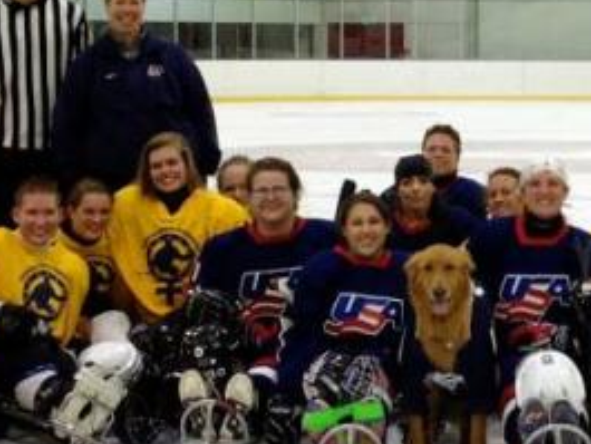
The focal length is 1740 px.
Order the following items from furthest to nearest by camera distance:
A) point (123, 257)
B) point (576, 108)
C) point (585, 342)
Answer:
1. point (576, 108)
2. point (123, 257)
3. point (585, 342)

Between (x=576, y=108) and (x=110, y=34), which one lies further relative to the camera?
(x=576, y=108)

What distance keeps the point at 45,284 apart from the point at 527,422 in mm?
1661

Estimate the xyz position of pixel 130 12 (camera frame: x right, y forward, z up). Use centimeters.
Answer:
(-53, 575, 68)

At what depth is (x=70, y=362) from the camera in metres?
5.25

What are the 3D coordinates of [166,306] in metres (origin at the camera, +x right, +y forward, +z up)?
(-0.40, 5.60, -0.27)

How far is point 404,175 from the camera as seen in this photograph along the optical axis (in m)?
5.42

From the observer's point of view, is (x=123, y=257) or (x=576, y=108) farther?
(x=576, y=108)

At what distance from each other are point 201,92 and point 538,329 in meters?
1.71

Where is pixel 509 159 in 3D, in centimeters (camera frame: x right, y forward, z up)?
(182, 1480, 53)

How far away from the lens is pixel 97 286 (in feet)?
18.6

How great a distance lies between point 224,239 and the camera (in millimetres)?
5327

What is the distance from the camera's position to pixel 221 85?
2816cm

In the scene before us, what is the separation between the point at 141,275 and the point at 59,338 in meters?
0.37

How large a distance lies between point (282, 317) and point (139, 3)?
126 centimetres

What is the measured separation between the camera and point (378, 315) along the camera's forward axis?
16.2 ft

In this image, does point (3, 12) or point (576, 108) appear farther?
point (576, 108)

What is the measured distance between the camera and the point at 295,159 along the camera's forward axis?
15.2 m

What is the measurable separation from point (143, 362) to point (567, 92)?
2386 cm

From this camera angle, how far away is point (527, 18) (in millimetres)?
29441

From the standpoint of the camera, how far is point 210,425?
194 inches

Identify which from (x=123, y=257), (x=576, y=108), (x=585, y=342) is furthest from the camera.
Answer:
(x=576, y=108)

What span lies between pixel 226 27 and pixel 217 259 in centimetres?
2339
